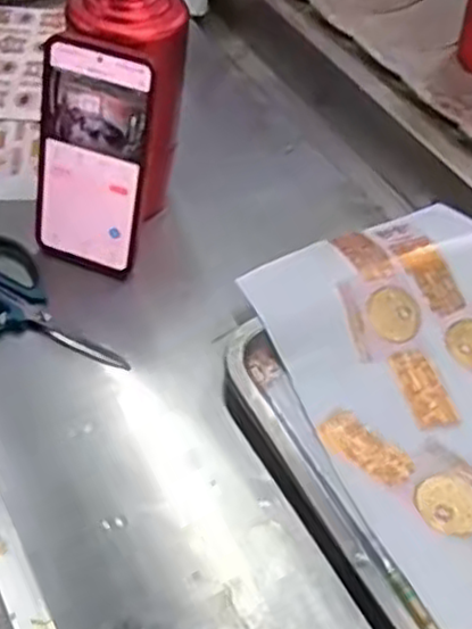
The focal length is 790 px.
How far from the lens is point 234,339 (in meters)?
0.547

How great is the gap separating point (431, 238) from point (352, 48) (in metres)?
0.283

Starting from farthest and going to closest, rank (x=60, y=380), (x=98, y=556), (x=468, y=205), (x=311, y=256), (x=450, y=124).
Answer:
(x=450, y=124) > (x=468, y=205) > (x=311, y=256) > (x=60, y=380) > (x=98, y=556)

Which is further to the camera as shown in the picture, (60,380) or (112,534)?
(60,380)

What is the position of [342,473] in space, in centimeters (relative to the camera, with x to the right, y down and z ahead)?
(6.6, 10.0, 50.8)

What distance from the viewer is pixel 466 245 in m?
0.626

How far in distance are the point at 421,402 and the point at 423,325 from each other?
0.196 ft

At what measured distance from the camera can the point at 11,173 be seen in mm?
658

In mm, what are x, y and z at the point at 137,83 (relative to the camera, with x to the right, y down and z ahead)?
(-63, -146, 497)

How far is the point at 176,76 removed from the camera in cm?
58.0

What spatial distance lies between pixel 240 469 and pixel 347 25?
0.535 metres

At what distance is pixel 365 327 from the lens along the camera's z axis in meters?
0.568

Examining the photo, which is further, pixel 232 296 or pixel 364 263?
pixel 232 296

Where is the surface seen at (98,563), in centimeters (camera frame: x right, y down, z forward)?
(-8.0, 14.5, 45.7)

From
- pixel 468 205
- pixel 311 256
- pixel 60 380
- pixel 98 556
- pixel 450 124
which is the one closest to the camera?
pixel 98 556

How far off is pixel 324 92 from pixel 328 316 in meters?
0.286

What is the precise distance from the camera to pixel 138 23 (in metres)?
0.532

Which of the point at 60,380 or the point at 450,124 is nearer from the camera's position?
the point at 60,380

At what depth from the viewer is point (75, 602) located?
445 millimetres

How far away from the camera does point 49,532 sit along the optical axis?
465 mm

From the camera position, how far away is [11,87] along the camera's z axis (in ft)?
2.449

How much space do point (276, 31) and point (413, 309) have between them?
0.402 meters

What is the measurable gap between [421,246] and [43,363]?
29.7 cm
